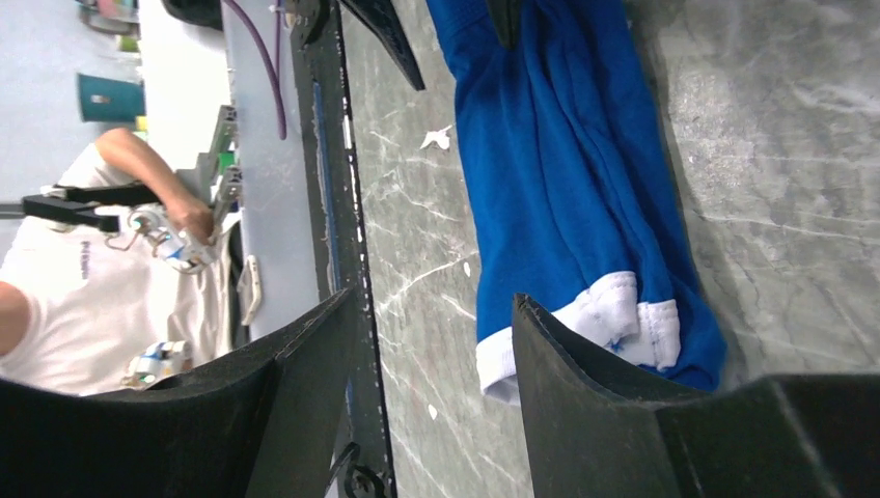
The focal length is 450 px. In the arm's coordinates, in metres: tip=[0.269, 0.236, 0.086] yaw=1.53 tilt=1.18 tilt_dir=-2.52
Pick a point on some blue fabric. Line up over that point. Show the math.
Blue fabric: at (560, 147)
Where the gripper would land: (546, 289)
Gap right in the picture: about 0.007 m
Gap up in the picture: about 0.054 m
Picture right, in the arm's axes = (cos(yaw), sin(yaw)) = (cos(1.53), sin(1.53)) = (0.041, 0.999)
Picture up, in the arm's axes = (-sin(yaw), cos(yaw)) = (-0.999, 0.041)
Move = gap right * picture right + gap up * picture up = 0.007 * (0.041, 0.999) + 0.054 * (-0.999, 0.041) = (-0.054, 0.009) m
New position = tip + move = (0.269, 0.236) + (-0.054, 0.009) = (0.215, 0.245) m
Distance to move = sqrt((-0.054)^2 + 0.009^2) = 0.055 m
Lined up before the move (within 0.02 m)? 0.055 >= 0.02, so no
